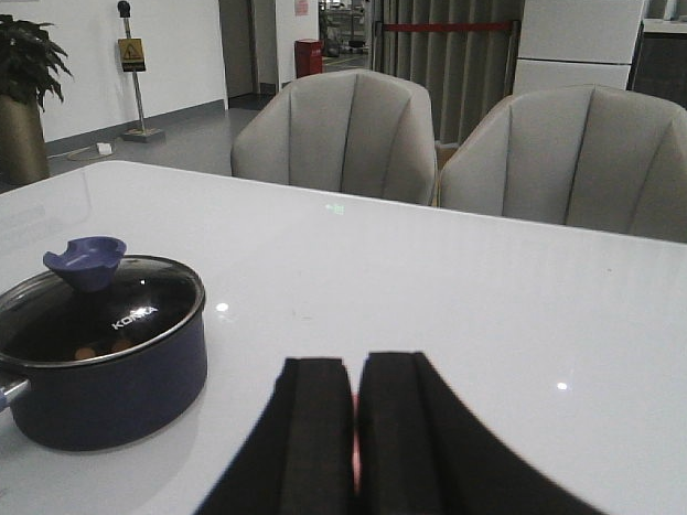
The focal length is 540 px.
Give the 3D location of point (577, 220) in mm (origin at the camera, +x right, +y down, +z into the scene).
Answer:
(462, -74, 1069)

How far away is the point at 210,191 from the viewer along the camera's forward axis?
0.977 meters

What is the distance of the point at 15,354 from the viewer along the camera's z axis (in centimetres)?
38.7

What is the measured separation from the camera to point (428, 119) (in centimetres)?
112.9

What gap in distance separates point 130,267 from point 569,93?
36.36 inches

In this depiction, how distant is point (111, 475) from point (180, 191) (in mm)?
649

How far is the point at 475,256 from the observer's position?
2.412ft

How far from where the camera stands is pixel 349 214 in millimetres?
875

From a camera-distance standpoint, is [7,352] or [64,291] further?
[64,291]

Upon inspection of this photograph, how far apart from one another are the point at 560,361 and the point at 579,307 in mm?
115

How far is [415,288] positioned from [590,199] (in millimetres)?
572

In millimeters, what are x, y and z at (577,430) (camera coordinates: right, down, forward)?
(190, 141, 443)

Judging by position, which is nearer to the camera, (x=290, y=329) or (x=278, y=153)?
(x=290, y=329)

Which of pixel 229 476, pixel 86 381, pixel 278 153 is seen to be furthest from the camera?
pixel 278 153

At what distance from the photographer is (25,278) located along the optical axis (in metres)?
0.690

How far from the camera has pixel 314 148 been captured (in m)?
1.250

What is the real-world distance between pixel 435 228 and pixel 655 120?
0.490 meters

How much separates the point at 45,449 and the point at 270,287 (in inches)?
11.62

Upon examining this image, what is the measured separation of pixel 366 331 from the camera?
1.881 ft

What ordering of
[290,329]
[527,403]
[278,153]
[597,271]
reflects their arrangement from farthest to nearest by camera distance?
[278,153]
[597,271]
[290,329]
[527,403]

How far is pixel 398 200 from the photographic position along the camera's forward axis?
1.144 m

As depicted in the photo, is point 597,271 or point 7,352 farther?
point 597,271

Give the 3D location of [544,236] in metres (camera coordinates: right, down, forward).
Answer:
(0.293, -0.031, 0.789)
